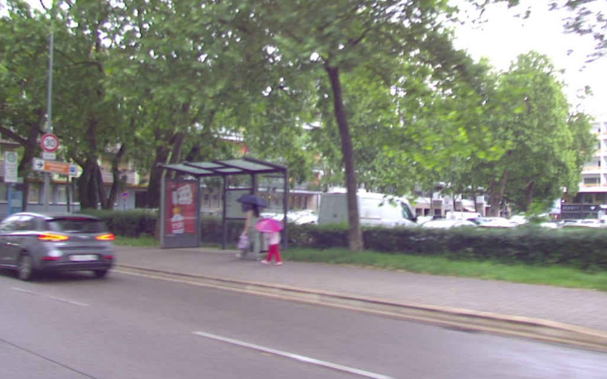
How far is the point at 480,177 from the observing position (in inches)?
2622

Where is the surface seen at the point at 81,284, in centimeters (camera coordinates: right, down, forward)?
(-456, 191, 1255)

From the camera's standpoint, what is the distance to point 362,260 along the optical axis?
1485cm

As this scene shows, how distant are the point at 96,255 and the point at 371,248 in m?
8.53

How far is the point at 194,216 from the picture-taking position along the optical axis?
2108 cm

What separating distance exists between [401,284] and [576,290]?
312 centimetres

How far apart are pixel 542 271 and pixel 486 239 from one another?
293 centimetres

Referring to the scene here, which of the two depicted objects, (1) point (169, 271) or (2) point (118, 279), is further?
(1) point (169, 271)

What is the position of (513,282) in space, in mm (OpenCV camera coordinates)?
(4144, 1782, 11431)

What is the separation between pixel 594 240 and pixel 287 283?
7.25 metres

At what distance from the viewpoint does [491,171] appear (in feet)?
207

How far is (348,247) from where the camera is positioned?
742 inches

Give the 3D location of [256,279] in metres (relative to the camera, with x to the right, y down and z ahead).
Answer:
(-0.97, 1.81, 12.33)

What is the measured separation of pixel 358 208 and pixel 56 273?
8.19 meters

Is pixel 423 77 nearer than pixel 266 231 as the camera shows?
No

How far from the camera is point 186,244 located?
20.8 metres

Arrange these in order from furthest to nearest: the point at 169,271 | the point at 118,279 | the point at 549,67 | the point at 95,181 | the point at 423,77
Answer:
the point at 549,67 → the point at 95,181 → the point at 423,77 → the point at 169,271 → the point at 118,279

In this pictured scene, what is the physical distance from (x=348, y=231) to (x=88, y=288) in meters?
8.86

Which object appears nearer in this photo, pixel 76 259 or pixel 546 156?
pixel 76 259

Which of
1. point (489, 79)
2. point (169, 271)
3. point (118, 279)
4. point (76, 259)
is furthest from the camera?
point (489, 79)

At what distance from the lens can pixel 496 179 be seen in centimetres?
6983

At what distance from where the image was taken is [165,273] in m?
13.8

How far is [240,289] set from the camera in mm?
11935
